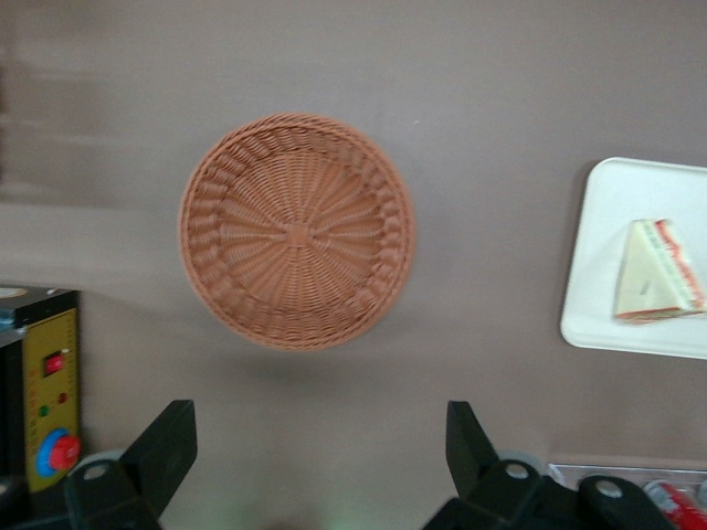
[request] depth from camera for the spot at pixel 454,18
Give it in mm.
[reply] 546 mm.
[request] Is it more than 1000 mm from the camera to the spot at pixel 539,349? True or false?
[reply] False.
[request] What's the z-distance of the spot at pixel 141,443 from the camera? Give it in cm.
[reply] 11.8 cm.
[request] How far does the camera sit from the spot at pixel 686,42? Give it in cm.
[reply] 55.7 cm.
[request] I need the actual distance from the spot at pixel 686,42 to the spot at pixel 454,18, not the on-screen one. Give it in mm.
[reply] 304 mm.
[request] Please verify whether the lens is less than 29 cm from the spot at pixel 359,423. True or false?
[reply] False.
